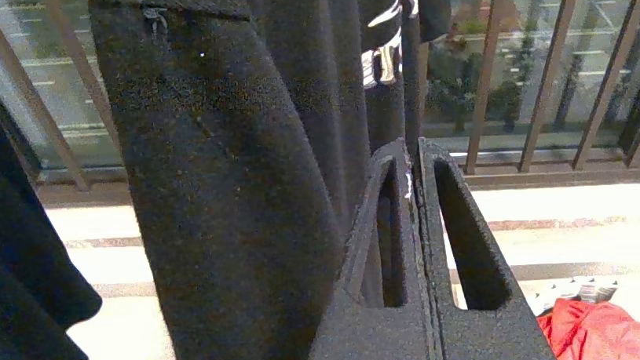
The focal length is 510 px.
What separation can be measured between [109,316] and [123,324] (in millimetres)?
46

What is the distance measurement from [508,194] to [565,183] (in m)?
0.141

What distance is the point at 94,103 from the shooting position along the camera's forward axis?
117.3cm

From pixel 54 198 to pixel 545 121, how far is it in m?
1.172

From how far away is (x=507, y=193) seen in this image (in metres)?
1.212

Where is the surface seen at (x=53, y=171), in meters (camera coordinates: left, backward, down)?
(0.643, -1.306, -0.022)

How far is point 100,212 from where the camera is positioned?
4.099 feet

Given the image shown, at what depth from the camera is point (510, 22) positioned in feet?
3.165

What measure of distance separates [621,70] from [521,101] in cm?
21.5

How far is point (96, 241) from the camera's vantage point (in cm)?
121.7

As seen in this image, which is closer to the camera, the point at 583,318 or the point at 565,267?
the point at 583,318

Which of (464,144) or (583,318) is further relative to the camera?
(464,144)

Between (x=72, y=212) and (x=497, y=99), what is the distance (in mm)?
1018

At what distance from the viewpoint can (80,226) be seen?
4.032 feet

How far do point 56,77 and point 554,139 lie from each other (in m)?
1.130

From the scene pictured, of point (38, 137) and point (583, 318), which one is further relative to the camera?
point (38, 137)

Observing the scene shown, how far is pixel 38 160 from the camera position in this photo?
1.296m

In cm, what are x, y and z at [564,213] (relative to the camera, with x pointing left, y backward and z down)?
(-59.8, -119.1, 8.2)

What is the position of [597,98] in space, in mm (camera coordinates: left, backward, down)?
(-617, -1074, -182)

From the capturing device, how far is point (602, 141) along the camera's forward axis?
1181 millimetres

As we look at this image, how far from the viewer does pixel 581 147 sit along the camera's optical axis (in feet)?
3.808
